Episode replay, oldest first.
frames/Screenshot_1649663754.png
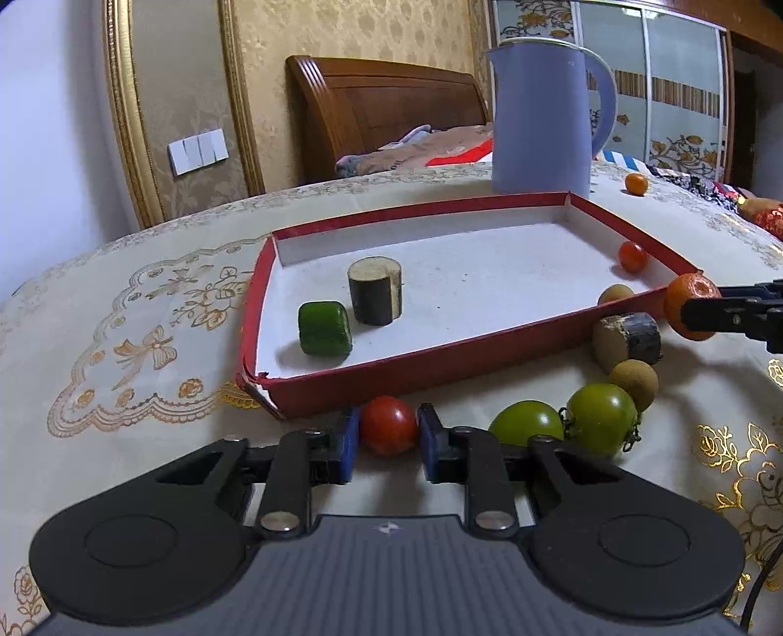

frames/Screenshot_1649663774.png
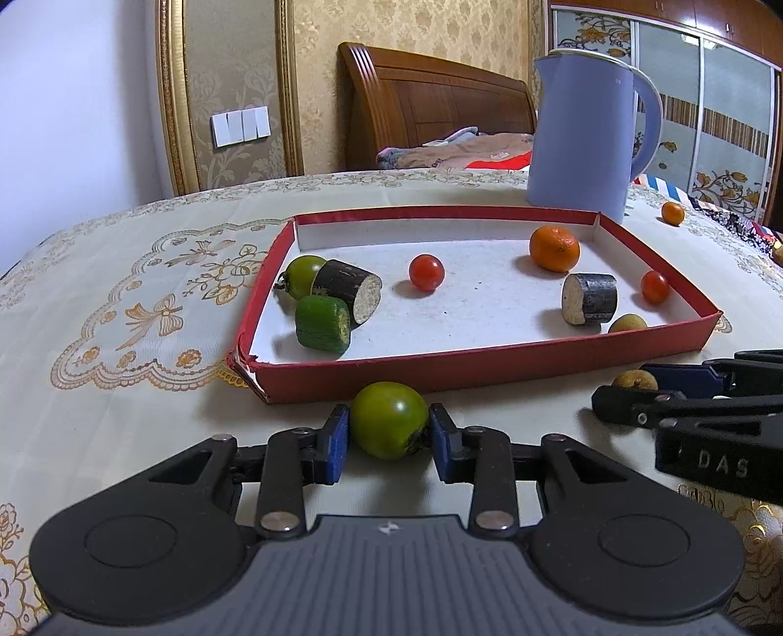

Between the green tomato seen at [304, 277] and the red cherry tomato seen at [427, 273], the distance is 8.7 centimetres.
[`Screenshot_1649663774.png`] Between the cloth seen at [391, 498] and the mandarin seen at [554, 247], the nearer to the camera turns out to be the cloth.
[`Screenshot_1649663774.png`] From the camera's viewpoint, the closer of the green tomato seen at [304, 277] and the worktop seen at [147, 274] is the green tomato.
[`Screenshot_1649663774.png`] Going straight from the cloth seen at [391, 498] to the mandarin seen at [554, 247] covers 23.5 centimetres.
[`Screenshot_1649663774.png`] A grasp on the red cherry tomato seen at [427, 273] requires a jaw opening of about 2.7 centimetres.
